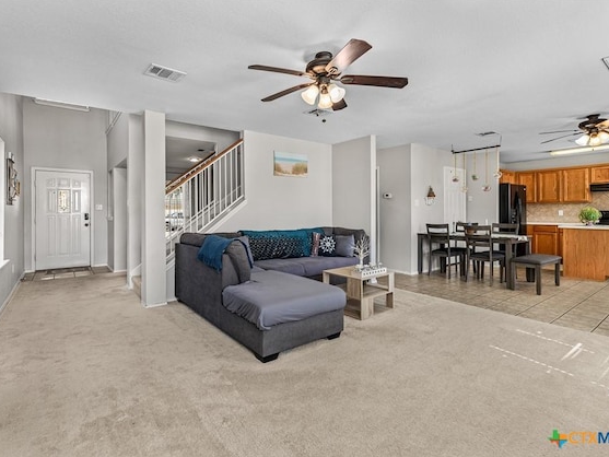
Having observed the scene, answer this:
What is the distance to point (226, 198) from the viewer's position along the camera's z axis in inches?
218

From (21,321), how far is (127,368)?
6.59 feet

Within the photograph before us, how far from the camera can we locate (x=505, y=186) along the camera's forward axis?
24.6ft

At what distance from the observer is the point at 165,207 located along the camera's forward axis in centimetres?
437

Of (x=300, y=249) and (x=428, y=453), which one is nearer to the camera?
(x=428, y=453)

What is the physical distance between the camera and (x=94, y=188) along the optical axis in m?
7.01

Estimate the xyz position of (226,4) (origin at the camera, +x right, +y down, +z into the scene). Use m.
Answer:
(-0.49, -1.41, 2.09)

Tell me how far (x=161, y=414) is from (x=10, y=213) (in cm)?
442

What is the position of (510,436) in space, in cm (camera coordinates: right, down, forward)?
(107, 109, 179)

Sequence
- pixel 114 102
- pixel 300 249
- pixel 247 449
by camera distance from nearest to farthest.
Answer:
1. pixel 247 449
2. pixel 114 102
3. pixel 300 249

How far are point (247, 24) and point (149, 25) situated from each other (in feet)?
2.26

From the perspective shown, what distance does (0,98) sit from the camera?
12.9 feet

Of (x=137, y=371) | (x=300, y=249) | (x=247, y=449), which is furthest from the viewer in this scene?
(x=300, y=249)

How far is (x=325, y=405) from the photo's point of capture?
2.03 meters

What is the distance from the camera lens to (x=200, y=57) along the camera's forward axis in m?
2.77

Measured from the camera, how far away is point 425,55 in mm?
2831

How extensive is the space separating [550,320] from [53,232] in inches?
331

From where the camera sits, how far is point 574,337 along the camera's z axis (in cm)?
321

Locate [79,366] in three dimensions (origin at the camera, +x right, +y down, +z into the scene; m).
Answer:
(-1.73, 1.06, 2.49)

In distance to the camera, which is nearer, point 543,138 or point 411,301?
point 411,301

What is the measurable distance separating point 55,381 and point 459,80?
432 cm

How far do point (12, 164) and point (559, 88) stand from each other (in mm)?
6990

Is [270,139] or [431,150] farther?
[431,150]
